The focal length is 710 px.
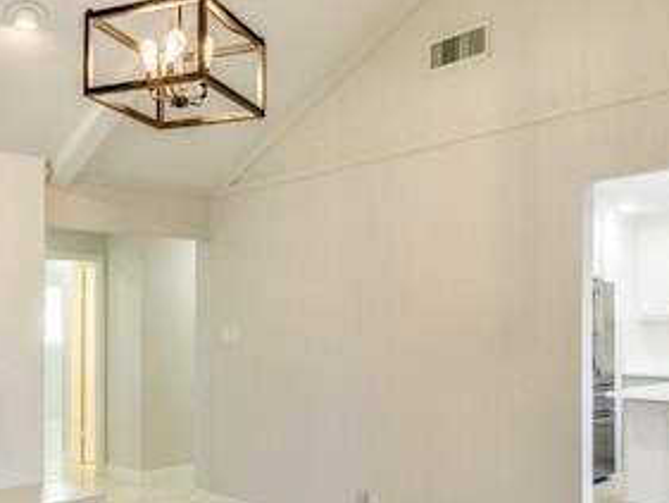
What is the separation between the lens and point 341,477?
15.1 feet

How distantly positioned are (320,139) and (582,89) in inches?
71.7

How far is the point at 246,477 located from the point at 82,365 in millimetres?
2681

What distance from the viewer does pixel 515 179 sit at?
3878 mm

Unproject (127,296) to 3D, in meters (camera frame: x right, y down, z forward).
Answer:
(-1.98, 0.45, 6.64)

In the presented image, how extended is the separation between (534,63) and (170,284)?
4046mm

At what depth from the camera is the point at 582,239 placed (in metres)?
3.60

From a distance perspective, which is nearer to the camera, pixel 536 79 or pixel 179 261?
pixel 536 79

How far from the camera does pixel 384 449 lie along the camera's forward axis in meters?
4.37

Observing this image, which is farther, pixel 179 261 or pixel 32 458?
pixel 179 261

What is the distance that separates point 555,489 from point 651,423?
219 cm

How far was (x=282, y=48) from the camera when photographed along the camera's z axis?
4.47 meters

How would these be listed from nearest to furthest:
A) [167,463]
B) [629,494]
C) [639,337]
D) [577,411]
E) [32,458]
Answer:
[577,411] → [32,458] → [629,494] → [167,463] → [639,337]

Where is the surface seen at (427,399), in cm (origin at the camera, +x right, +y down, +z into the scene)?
(54, 89, 417)

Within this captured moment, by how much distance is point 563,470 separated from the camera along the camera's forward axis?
139 inches

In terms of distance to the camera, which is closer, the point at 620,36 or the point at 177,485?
the point at 620,36

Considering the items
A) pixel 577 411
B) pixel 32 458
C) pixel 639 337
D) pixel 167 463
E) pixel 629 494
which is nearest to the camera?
pixel 577 411

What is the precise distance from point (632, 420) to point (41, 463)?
14.2ft

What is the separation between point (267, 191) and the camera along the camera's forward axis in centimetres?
531

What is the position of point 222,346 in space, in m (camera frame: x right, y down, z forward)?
(-0.90, 0.77, 5.55)

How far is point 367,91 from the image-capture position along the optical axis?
184 inches

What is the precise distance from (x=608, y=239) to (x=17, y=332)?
5.76 metres

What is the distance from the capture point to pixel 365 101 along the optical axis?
15.3ft
